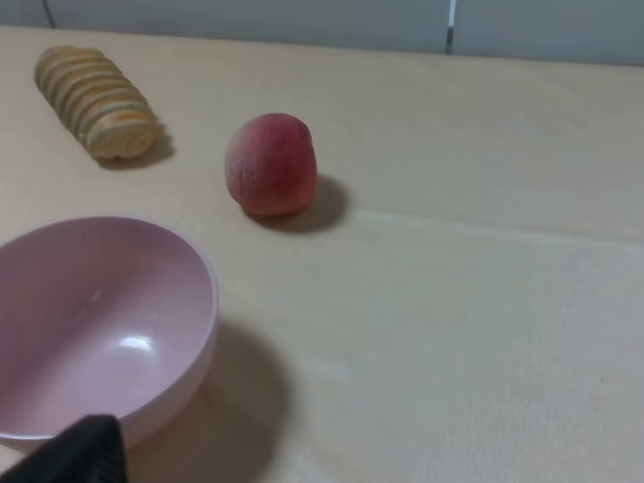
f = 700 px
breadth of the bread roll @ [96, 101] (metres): 0.06
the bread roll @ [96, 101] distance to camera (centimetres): 55
